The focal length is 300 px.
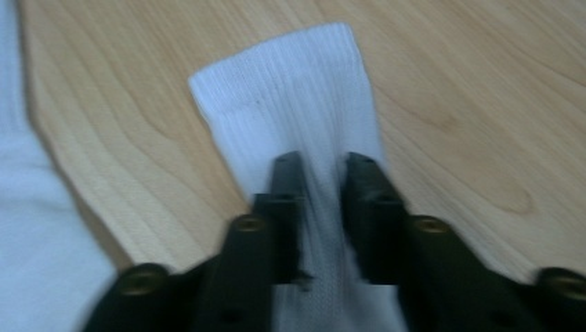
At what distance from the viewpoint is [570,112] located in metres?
0.124

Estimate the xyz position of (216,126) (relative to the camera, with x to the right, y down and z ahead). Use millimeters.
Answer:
(-27, -14, 107)

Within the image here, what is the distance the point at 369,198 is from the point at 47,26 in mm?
159

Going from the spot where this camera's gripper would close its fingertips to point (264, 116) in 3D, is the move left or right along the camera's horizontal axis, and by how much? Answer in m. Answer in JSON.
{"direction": "left", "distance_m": 0.018}

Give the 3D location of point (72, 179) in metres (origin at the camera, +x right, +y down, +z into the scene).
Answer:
(-0.084, 0.005, 0.114)

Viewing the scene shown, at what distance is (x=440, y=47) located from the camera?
0.133 m

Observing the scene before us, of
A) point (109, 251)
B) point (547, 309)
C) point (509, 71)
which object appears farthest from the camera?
point (509, 71)

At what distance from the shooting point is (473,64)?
13.1 centimetres

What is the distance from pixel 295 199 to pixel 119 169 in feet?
0.259

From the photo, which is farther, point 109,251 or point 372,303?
point 109,251

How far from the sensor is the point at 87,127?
12.1cm

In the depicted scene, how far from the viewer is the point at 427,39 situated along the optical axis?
0.439ft

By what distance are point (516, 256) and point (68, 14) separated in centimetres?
21.2

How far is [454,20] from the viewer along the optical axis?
137mm

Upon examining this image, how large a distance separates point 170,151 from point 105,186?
27 mm

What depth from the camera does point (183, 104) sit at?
0.406 ft

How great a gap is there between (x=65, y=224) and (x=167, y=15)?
98 millimetres

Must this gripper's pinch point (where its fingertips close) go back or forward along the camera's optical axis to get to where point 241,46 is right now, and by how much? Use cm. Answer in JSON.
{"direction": "forward", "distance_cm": 2.0}

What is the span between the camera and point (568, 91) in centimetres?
12.7

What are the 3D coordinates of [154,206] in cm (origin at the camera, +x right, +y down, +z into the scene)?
(-5.2, 1.5, 11.2)

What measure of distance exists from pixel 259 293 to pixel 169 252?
68 mm

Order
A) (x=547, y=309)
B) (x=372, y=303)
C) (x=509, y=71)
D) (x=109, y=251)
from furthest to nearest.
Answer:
1. (x=509, y=71)
2. (x=109, y=251)
3. (x=372, y=303)
4. (x=547, y=309)

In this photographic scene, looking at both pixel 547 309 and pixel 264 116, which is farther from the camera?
pixel 264 116

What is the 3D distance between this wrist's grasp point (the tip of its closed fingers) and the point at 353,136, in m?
0.023

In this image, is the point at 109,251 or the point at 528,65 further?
the point at 528,65

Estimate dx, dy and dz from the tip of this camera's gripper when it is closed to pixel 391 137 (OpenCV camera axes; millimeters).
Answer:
(31, -18, 8)

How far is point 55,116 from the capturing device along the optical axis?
0.399 ft
